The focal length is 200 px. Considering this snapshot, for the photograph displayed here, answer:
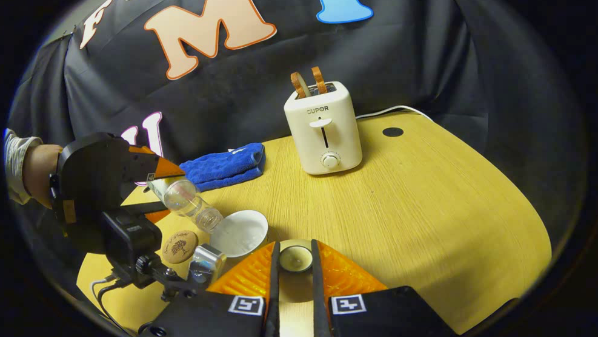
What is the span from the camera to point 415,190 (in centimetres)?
27.3

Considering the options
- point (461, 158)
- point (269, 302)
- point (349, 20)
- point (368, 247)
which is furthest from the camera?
point (349, 20)

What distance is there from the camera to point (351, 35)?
16.08 inches

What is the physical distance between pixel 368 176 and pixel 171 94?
0.672 meters

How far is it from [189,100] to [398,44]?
69.7cm

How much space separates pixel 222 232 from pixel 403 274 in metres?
0.234

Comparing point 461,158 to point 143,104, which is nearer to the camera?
point 461,158

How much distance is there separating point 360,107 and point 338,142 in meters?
0.289

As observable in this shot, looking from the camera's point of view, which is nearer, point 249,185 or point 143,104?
point 249,185

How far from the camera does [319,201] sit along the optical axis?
323 mm

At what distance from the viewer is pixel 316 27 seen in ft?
1.320

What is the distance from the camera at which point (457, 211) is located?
20.5cm

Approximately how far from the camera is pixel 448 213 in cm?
21.0

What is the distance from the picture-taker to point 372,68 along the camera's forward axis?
0.461 meters

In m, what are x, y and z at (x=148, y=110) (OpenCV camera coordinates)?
(-0.567, -0.239, 0.532)

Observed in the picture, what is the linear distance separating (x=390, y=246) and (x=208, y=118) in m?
0.654

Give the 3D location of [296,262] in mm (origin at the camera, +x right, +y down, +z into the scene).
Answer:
(-2, 80, 129)

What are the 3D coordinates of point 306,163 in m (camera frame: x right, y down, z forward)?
(0.015, -0.012, 0.376)

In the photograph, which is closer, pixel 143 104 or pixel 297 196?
pixel 297 196

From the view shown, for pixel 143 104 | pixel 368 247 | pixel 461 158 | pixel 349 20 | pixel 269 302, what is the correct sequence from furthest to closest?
pixel 143 104
pixel 349 20
pixel 461 158
pixel 368 247
pixel 269 302

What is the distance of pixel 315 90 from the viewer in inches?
17.54

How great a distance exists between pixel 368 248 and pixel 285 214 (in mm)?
154

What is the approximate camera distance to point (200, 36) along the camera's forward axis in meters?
0.391
